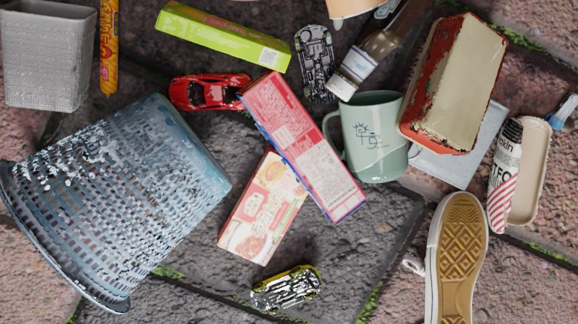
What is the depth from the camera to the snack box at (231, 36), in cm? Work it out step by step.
Edges: (158, 12), (290, 58)
Physical size parallel to the image plane ≈ 16.8 cm
Size in pixels = √((290 − 158)² + (58 − 12)²) = 140 px
Focal length ≈ 690 px
Depth = focal length × physical size / size in pixels = 690 × 16.8 / 140 = 82.8 cm
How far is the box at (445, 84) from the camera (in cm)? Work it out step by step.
Edges: (476, 15), (429, 149)
Physical size parallel to the image plane ≈ 17.7 cm
Size in pixels = √((476 − 429)² + (149 − 15)²) = 142 px
Depth = focal length × physical size / size in pixels = 690 × 17.7 / 142 = 86.0 cm
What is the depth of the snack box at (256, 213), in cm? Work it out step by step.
Edges: (282, 158), (229, 252)
Physical size parallel to the image plane ≈ 14.5 cm
Size in pixels = √((282 − 229)² + (252 − 158)²) = 108 px
Depth = focal length × physical size / size in pixels = 690 × 14.5 / 108 = 92.6 cm
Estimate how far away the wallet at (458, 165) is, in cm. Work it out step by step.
Edges: (493, 100), (448, 184)
Physical size parallel to the image plane ≈ 12.9 cm
Size in pixels = √((493 − 448)² + (184 − 100)²) = 95 px
Depth = focal length × physical size / size in pixels = 690 × 12.9 / 95 = 93.7 cm
